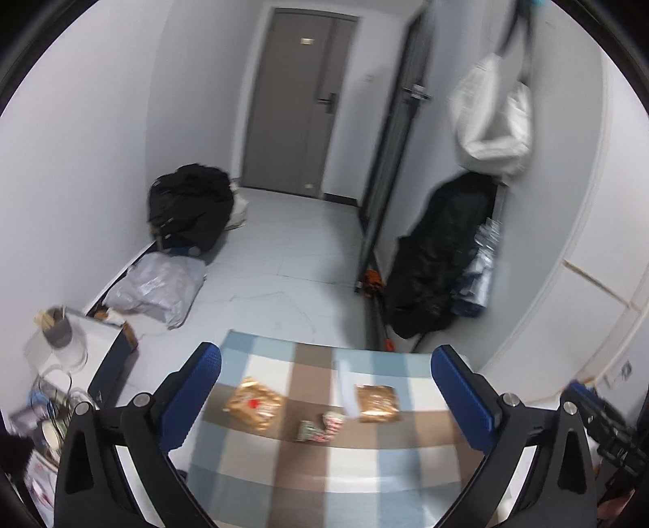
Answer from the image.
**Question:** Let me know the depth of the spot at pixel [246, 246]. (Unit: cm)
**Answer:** 140.8 centimeters

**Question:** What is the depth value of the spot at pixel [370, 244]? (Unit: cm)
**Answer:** 108.0 centimeters

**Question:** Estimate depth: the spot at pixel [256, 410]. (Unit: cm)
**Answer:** 27.5 centimeters

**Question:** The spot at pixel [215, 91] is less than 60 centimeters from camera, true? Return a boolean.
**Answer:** false

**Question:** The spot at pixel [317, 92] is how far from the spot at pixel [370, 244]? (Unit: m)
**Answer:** 1.732 meters

